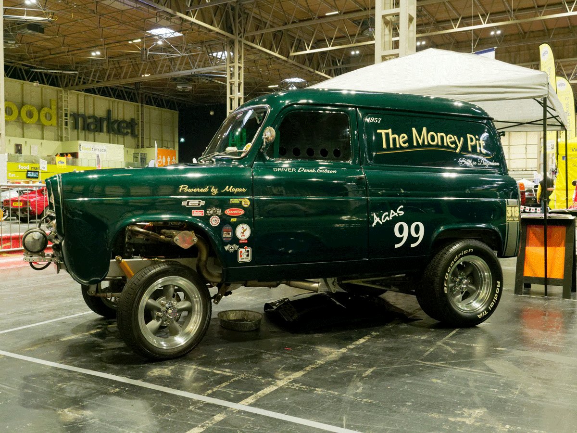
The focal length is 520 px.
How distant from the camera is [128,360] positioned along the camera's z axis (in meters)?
4.28

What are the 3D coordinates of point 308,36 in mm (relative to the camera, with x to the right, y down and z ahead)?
(1101, -9912, 28641)

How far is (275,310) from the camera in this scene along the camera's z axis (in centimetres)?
565

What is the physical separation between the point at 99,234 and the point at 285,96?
1991 mm

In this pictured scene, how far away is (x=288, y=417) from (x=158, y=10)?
2150 cm

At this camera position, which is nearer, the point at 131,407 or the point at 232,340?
the point at 131,407

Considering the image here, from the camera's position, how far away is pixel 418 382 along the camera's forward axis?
3.76 metres

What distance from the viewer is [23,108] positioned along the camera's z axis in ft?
112

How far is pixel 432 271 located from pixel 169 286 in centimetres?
259

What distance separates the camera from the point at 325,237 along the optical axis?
465cm

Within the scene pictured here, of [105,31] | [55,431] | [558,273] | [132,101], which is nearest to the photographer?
[55,431]

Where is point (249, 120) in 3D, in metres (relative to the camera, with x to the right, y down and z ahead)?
(-0.36, -0.90, 4.83)

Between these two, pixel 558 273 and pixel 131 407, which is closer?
pixel 131 407

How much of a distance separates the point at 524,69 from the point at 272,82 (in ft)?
105

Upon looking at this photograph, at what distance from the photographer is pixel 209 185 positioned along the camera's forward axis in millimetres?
4266

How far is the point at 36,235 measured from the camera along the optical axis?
4492 mm

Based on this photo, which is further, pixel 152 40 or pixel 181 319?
pixel 152 40

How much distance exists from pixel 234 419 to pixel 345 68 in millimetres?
32168

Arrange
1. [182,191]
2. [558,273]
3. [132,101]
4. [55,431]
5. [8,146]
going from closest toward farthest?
[55,431] < [182,191] < [558,273] < [8,146] < [132,101]

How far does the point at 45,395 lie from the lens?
11.6 ft

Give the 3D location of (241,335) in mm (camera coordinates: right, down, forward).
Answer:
(-457, 1149, 5012)

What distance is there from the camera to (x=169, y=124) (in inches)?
1816

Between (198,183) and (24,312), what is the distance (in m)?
3.19
